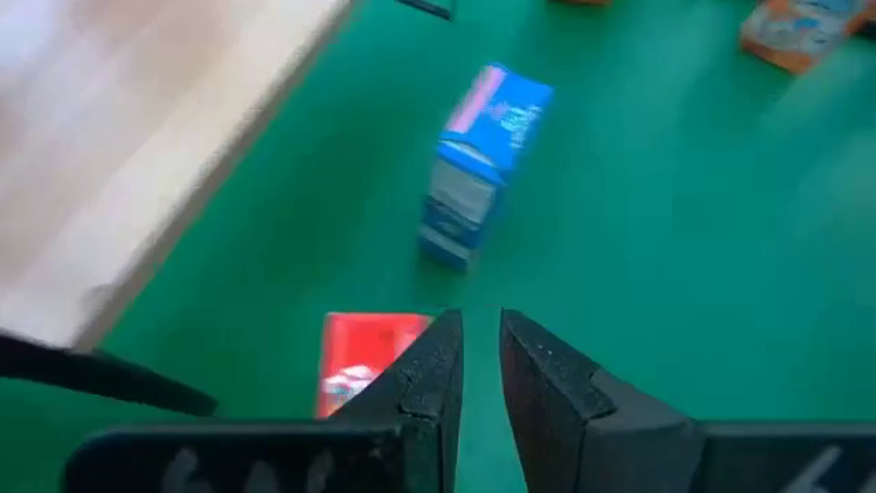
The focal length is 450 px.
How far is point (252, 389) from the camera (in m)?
0.27
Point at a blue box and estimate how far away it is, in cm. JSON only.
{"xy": [490, 125], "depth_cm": 22.3}
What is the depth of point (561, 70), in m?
0.43
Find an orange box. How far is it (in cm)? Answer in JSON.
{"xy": [795, 29], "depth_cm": 43.6}
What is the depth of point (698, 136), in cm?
41.8
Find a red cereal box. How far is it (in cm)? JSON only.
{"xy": [366, 337], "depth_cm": 17.2}
